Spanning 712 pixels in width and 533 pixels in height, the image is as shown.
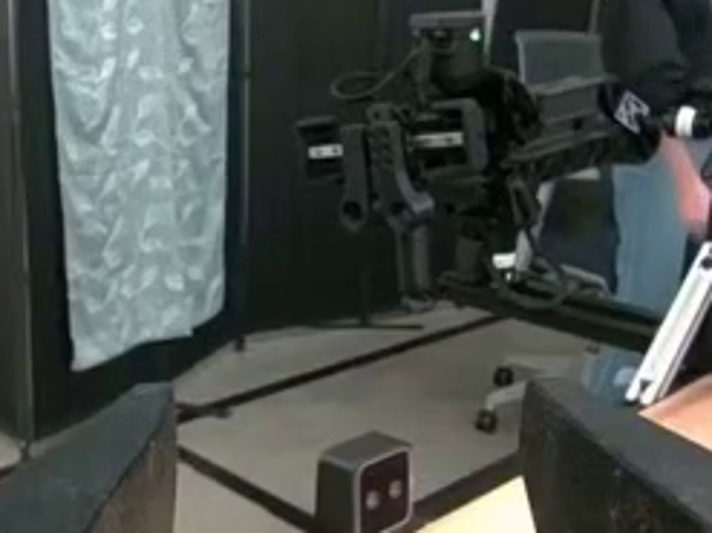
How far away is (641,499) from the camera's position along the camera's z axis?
3.20 inches

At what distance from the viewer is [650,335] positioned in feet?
2.749

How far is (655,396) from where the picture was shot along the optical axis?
760 millimetres

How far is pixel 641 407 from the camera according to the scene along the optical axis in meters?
0.738

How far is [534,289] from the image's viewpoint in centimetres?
95.6

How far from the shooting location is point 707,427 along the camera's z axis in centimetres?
69.8

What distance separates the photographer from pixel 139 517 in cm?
8.5
